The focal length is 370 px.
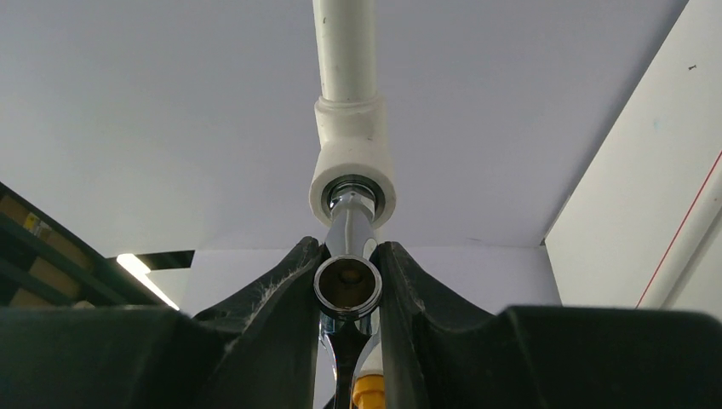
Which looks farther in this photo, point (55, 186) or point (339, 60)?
point (55, 186)

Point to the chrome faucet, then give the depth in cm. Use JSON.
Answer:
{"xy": [347, 284], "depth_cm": 11.2}

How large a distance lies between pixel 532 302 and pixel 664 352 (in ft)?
3.09

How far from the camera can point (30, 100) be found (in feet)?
1.99

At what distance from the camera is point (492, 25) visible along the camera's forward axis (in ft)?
1.58

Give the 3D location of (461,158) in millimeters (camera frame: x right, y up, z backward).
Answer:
(193, 82, -689)

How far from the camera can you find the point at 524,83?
1.806 ft

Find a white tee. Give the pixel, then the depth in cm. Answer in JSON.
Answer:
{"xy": [351, 166], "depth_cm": 14.9}

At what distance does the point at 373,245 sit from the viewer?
0.431 ft

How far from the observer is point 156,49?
528 mm

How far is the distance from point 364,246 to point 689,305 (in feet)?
1.71

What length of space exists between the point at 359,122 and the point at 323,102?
20 millimetres

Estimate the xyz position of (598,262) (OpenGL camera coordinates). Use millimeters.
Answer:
(424, -106, -641)

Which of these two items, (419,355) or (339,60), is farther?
(339,60)

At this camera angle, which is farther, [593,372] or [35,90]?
[35,90]

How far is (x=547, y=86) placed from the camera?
0.55 meters

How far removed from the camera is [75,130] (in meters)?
0.66

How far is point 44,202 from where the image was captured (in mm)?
842

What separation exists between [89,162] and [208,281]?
1.300ft
